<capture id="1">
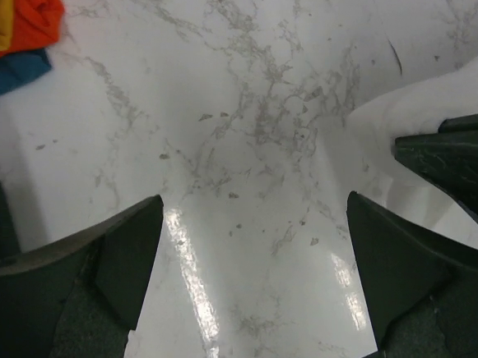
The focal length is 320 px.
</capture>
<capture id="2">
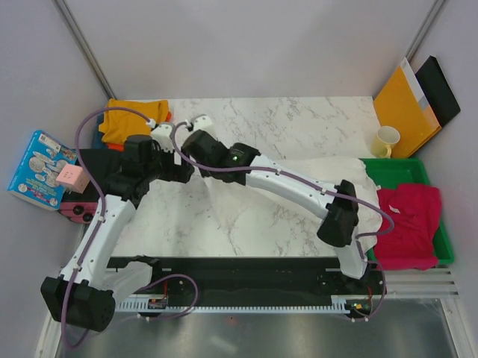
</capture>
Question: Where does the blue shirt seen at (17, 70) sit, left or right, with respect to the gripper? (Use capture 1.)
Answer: left

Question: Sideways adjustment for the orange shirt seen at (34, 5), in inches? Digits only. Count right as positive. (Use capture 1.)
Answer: -8.6

